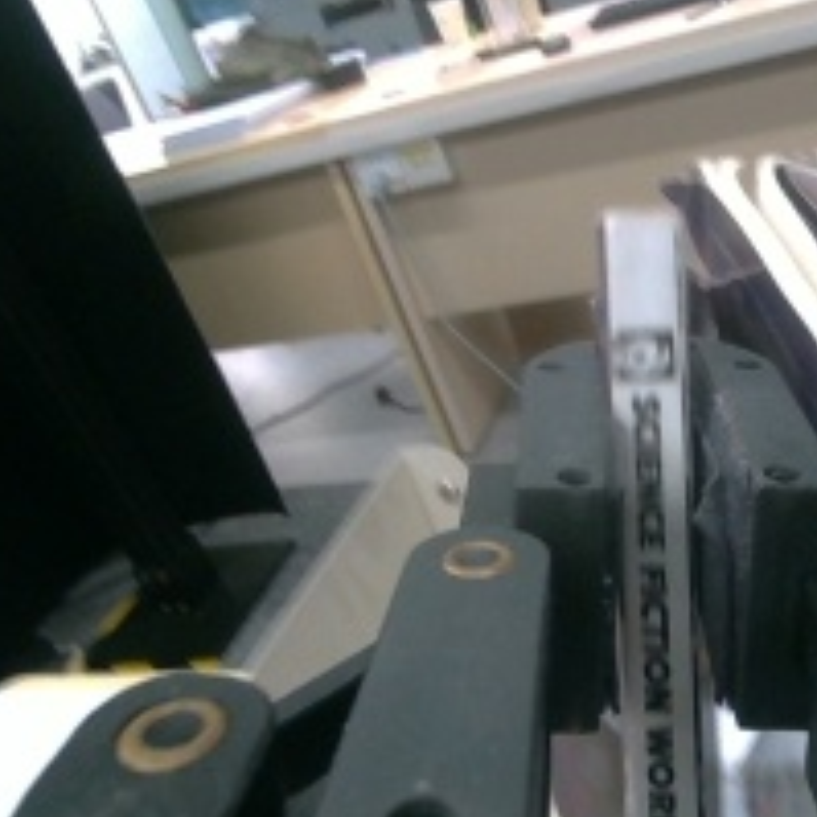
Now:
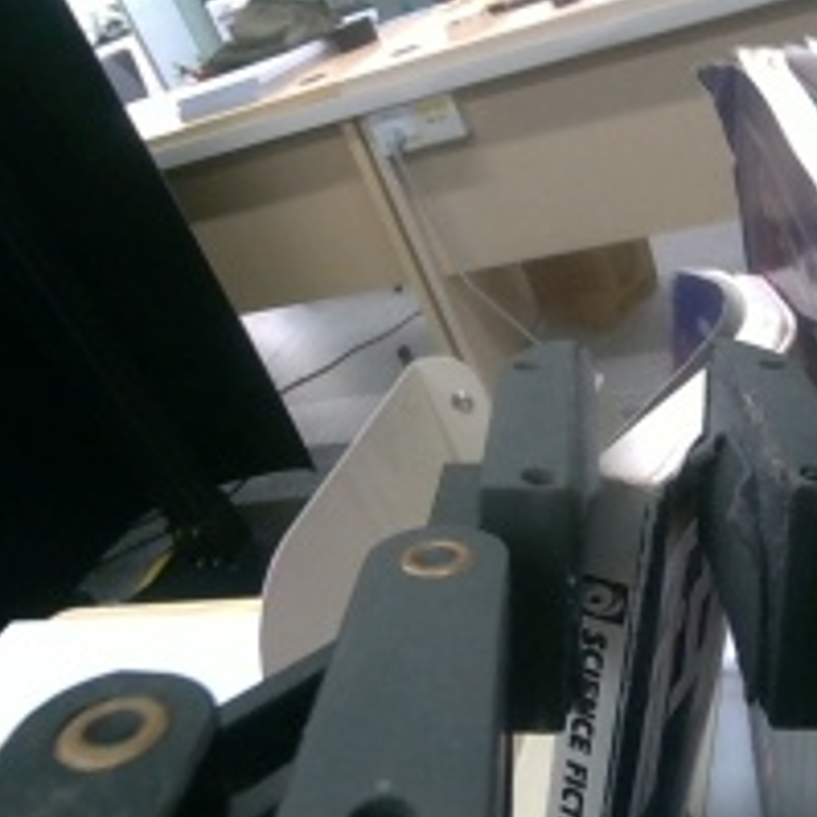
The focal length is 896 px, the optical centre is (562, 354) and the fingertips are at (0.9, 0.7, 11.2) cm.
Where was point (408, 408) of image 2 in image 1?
[394, 497]
